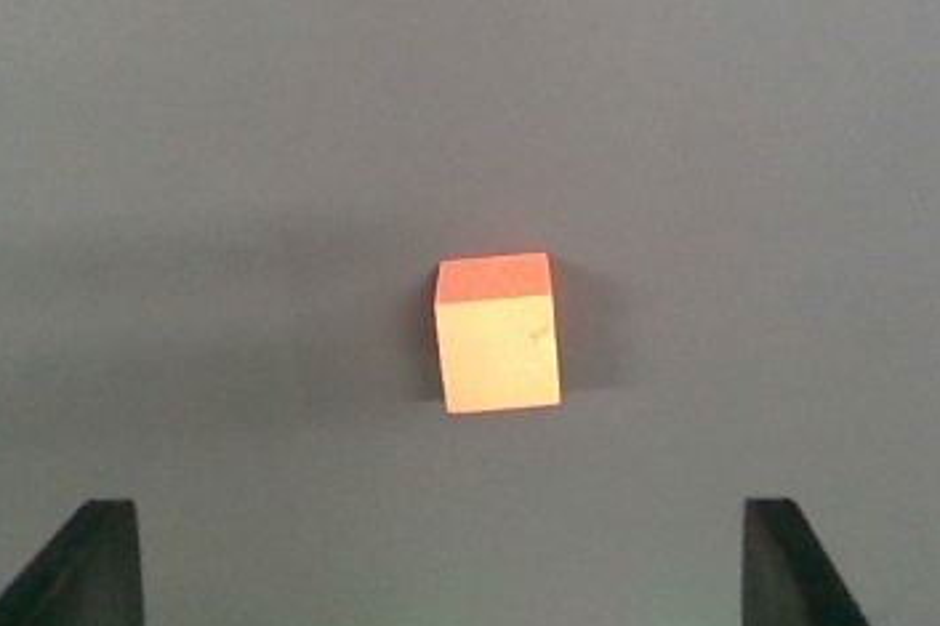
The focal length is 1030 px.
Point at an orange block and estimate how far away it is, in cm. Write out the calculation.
Position in the image: (496, 334)
Opposite edges: (490, 256), (503, 412)
Size in the image = √((503 − 490)² + (412 − 256)²) = 157 px
Physical size ≈ 8.4 cm
Distance = focal length × physical size / size in the image = 1030 × 8.4 / 157 = 55.1 cm
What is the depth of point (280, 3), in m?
0.532
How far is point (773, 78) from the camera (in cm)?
54.2
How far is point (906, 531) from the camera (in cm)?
61.9
